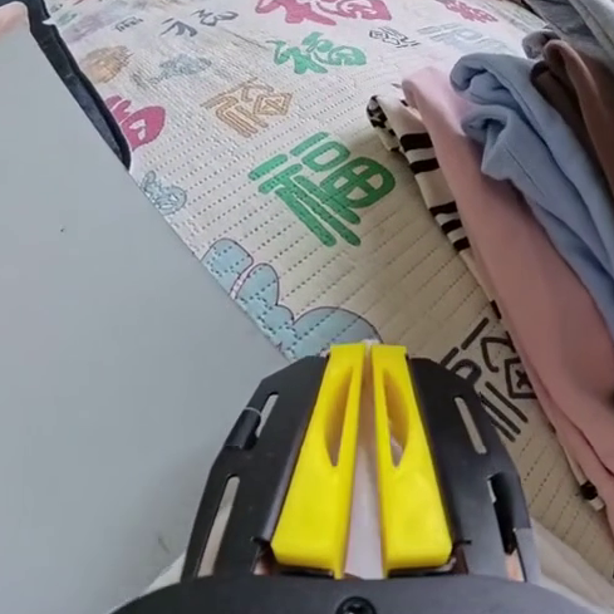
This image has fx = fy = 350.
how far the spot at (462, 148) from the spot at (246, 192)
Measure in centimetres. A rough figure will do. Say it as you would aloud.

Seventeen centimetres

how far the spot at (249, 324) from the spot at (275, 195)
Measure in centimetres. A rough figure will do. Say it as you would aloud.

Twelve centimetres

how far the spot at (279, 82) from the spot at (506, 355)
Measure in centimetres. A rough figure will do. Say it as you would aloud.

Thirty-five centimetres

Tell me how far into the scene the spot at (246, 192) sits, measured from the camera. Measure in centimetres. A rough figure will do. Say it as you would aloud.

Twenty-eight centimetres

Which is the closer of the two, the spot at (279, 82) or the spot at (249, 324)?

The spot at (249, 324)

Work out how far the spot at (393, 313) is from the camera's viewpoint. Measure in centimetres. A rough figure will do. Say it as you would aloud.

Twenty-three centimetres

